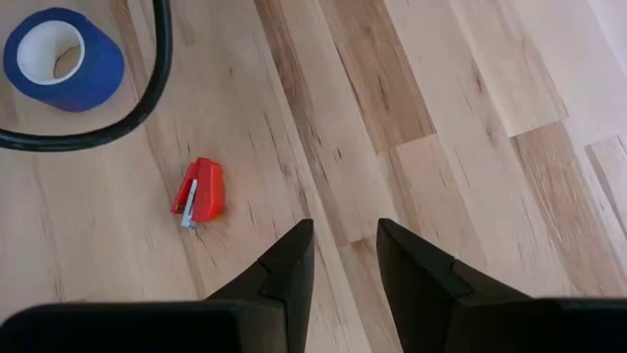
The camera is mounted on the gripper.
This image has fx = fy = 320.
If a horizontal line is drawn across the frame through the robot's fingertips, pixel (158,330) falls below it.
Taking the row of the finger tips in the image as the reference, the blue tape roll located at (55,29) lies above it.
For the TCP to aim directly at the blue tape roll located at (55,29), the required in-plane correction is 0.185 metres to the left and 0.074 metres up.
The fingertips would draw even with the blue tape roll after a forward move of 0.132 metres.
